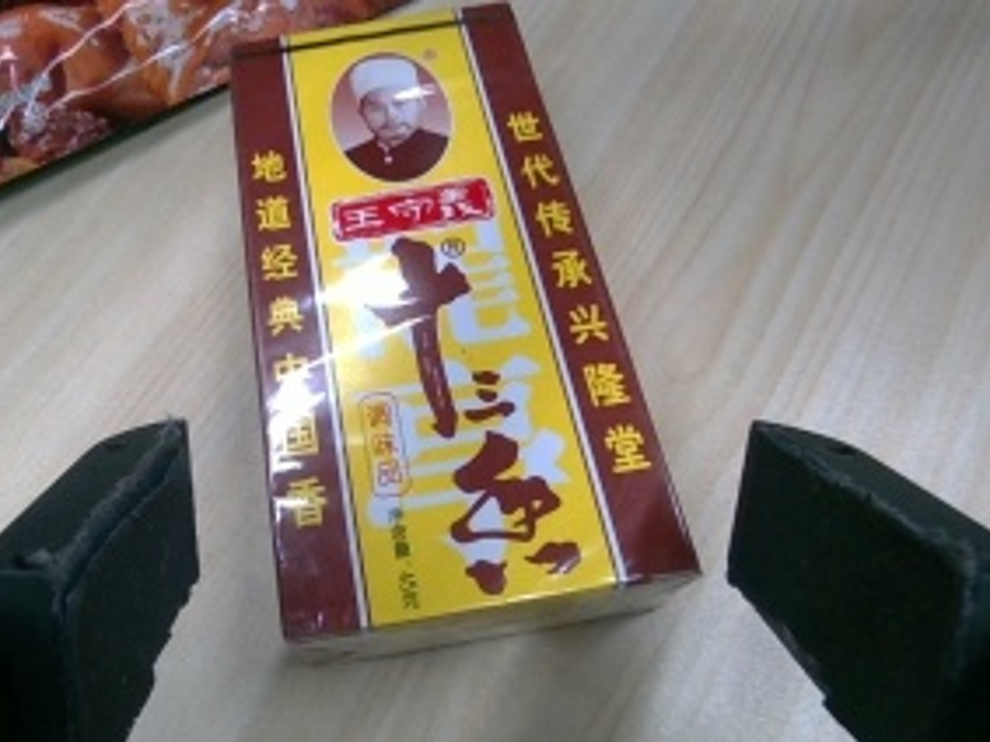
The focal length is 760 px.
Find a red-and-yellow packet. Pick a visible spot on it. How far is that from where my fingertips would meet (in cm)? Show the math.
Where the fingertips would meet: at (464, 471), depth: about 11.4 cm
Red-and-yellow packet: at (477, 516), depth: about 10.8 cm
Forward = object depth - fingertip depth = 10.8 - 11.4 = -0.6 cm
Right of the fingertips: about 0.2 cm
Down from the fingertips: about 0.6 cm
Total distance = sqrt(forward^2 + right^2 + down^2) = sqrt((-0.6)^2 + 0.2^2 + 0.6^2) = 0.9 cm
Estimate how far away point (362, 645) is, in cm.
11.1
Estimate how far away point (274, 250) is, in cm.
13.0
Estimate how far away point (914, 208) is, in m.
0.157
